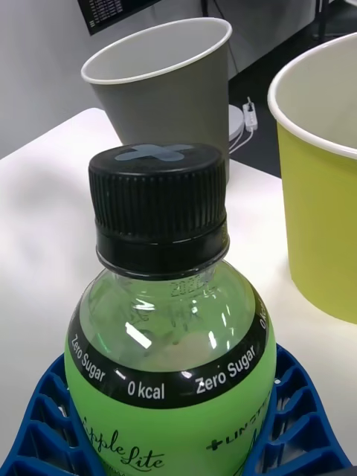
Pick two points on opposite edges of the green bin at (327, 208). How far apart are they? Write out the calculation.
True span ≈ 26.3 cm
Edges: (312, 48), (312, 303)
Apparent span = 303 - 48 = 255 px
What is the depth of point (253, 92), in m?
2.264
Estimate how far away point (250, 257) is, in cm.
41.0
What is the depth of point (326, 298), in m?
0.311
